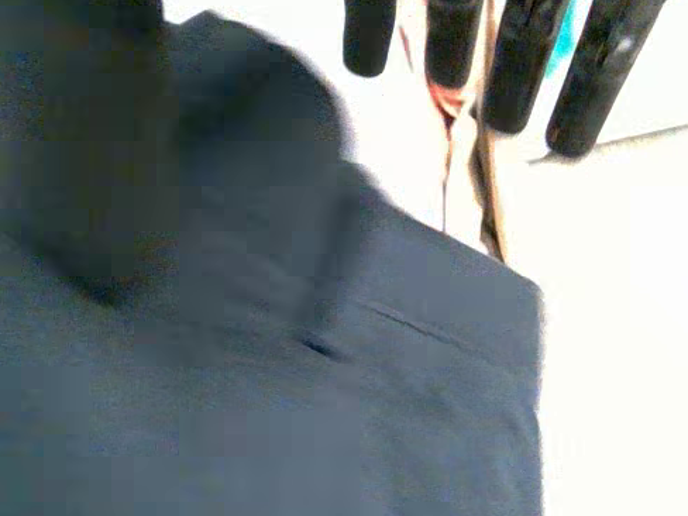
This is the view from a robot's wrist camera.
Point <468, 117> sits 49cm from the camera.
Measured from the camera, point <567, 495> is 59cm away.
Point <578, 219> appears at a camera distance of 79cm.
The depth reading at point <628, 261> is 71cm.
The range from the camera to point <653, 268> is 69cm.
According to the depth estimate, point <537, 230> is 81cm from the camera.
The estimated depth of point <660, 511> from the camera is 54cm.
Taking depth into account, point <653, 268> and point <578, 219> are 13cm apart.
